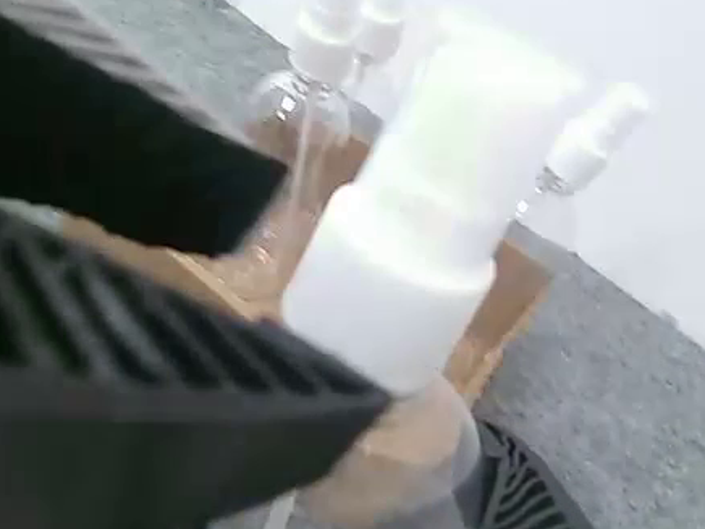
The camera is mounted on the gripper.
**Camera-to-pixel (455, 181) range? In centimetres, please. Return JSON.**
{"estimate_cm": 7.6}

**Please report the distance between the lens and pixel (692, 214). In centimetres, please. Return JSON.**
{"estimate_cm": 44.8}

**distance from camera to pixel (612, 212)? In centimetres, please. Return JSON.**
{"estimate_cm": 47.5}

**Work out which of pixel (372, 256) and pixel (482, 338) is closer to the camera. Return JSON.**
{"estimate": "pixel (372, 256)"}

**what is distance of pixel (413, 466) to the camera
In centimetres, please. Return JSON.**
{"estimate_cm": 10.0}

